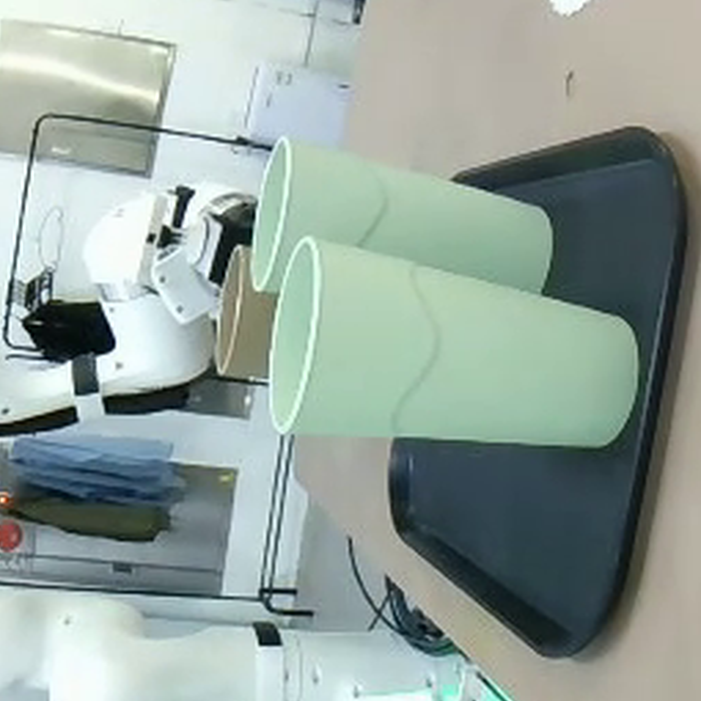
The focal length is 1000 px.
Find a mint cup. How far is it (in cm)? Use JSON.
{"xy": [334, 196], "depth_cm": 49.0}
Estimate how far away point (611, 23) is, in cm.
50.4
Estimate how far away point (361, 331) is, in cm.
39.5
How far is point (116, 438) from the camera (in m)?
4.133
